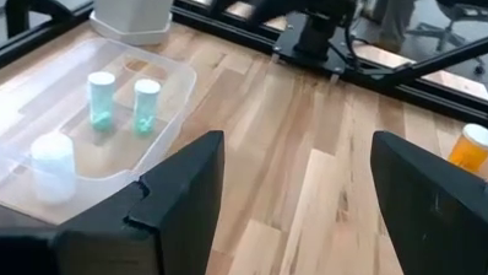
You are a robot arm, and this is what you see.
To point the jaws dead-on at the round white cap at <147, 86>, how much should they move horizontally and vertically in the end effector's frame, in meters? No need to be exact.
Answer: 0.15 to the left, then 0.10 down
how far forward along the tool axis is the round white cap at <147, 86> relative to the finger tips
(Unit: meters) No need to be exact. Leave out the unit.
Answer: 0.32
